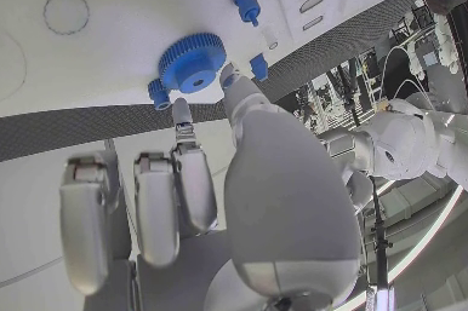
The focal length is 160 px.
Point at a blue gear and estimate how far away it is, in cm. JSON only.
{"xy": [190, 63], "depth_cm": 12.8}
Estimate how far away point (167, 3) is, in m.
0.081
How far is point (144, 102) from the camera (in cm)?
18.5
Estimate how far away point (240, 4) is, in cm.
9.6
